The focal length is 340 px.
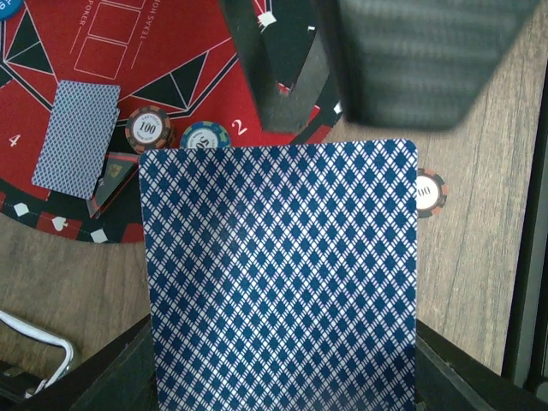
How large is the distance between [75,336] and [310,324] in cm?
29.4

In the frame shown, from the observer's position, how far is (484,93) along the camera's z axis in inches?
10.77

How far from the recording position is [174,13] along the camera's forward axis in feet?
1.031

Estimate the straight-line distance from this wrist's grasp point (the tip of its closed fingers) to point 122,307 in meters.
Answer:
0.239

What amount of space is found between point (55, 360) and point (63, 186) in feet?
0.497

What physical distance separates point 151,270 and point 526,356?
28.9 centimetres

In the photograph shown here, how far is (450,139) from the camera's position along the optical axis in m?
0.272

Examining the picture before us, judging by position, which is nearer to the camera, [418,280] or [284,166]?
[284,166]

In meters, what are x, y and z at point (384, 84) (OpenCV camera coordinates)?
(0.013, -0.015, 0.041)

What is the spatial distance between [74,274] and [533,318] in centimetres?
37.6

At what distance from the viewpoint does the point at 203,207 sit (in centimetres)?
7.4

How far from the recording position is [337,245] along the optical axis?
0.237ft

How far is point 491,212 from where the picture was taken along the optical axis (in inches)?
10.30

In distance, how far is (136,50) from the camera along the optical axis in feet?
1.030

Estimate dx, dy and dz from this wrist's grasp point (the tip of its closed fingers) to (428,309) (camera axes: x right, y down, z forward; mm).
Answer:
(116, 44, 163)

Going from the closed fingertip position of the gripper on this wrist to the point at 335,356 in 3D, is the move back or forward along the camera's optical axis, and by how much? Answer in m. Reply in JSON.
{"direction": "back", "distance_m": 0.022}

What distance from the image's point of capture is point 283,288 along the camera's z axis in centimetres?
7.4

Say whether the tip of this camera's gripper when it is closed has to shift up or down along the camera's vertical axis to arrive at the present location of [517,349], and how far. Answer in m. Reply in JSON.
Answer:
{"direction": "down", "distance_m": 0.071}

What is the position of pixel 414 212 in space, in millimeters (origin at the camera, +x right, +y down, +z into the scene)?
(29, 1, 71)

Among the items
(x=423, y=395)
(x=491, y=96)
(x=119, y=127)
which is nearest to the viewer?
(x=423, y=395)

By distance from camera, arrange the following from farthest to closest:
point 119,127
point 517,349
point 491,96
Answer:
point 119,127
point 491,96
point 517,349

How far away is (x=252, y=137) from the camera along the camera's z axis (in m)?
0.289

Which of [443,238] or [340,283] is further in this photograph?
[443,238]

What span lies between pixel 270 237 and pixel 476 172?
0.254m

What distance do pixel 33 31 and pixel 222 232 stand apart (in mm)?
389

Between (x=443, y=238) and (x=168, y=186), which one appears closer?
(x=168, y=186)

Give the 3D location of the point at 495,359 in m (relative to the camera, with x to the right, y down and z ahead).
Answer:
(0.163, 0.113, 0.248)
